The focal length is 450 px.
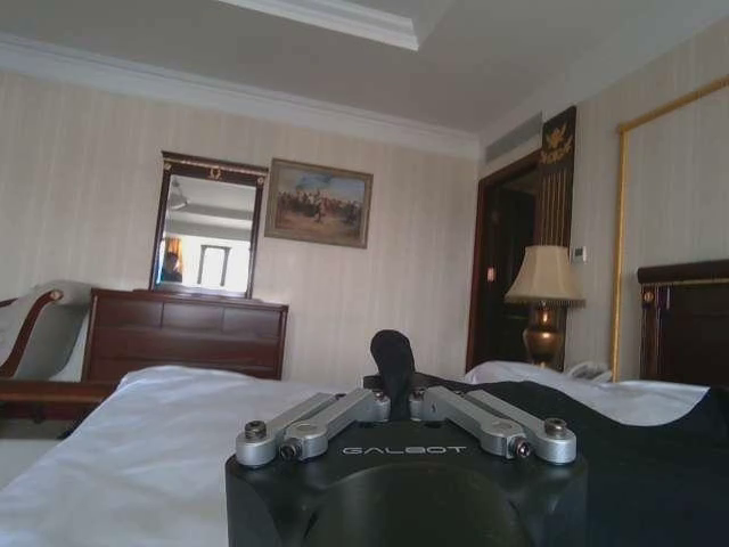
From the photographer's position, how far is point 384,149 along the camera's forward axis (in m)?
3.69

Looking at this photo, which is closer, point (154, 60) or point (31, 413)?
point (31, 413)

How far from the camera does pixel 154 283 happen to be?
3075mm

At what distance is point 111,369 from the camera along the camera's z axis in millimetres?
2609

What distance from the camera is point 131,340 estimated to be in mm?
2654

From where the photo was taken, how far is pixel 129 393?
1.05 m

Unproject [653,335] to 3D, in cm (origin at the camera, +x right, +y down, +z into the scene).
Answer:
(129.2, 25.2, 202.1)

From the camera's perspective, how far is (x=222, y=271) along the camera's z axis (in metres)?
3.24

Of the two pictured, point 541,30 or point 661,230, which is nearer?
point 661,230

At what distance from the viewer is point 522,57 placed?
2748 millimetres

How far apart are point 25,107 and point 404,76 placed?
8.387 feet

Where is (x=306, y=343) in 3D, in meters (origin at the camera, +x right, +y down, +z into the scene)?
(-0.456, 0.484, 3.415)

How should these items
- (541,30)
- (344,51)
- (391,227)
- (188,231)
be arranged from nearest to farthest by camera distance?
1. (541,30)
2. (344,51)
3. (188,231)
4. (391,227)

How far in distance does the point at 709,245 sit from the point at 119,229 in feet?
11.14

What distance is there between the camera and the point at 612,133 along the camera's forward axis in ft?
8.11

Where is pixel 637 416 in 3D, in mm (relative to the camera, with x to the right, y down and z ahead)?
(575, 291, 953)

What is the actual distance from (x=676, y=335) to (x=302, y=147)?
2.73 metres

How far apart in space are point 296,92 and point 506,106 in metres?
1.58

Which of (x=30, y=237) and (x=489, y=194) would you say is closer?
(x=30, y=237)

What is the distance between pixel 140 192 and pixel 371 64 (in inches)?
71.75

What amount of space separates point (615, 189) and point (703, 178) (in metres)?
0.48

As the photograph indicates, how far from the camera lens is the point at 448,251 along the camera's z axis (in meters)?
3.79

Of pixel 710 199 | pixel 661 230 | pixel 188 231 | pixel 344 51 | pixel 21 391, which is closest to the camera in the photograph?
pixel 21 391
